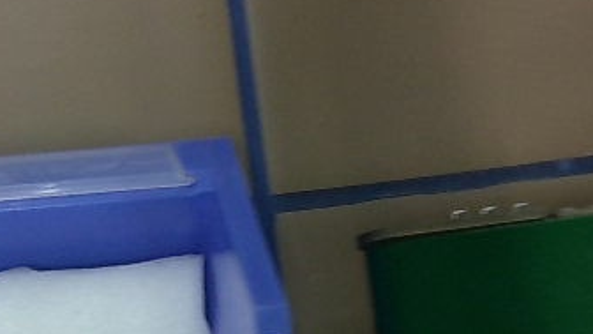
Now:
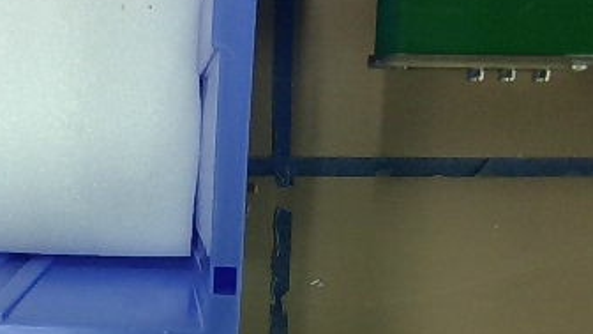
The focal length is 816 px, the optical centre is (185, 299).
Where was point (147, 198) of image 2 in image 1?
out of view
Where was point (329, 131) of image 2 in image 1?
out of view
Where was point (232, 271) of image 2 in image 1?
out of view
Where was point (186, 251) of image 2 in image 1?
out of view
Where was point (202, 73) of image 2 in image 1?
out of view
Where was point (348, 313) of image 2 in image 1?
out of view
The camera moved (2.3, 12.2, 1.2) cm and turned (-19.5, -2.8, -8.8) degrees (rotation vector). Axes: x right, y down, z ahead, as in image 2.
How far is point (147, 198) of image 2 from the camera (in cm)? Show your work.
Match in image 1: out of view, so can't triangulate
Depth ≈ 39.0 cm
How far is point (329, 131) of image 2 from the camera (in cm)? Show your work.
Match in image 1: out of view, so can't triangulate
Depth ≈ 41.7 cm
